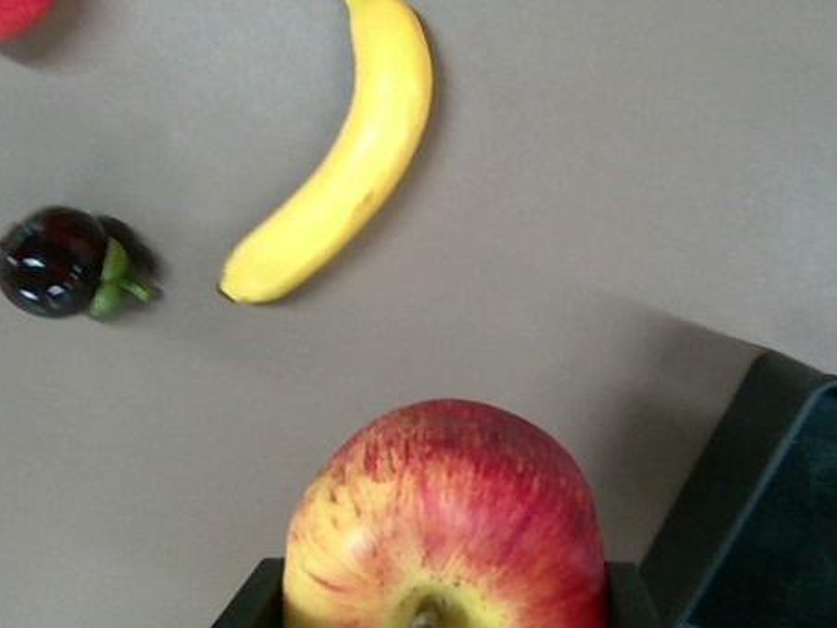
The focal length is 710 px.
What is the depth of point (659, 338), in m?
0.407
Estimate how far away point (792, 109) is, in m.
0.376
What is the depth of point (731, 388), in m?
0.410
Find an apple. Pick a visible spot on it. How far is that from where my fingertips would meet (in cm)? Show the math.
Where the fingertips would meet: pixel (447, 614), depth ~ 16.4 cm
Apple: pixel (443, 581), depth ~ 13.3 cm
Forward = object depth - fingertip depth = 13.3 - 16.4 = -3.1 cm
Right of the fingertips ~ 0.1 cm
Down from the fingertips ~ -1.8 cm
Straight-line distance = sqrt(forward**2 + right**2 + down**2) = sqrt((-3.1)**2 + 0.1**2 + (-1.8)**2) = 3.6 cm
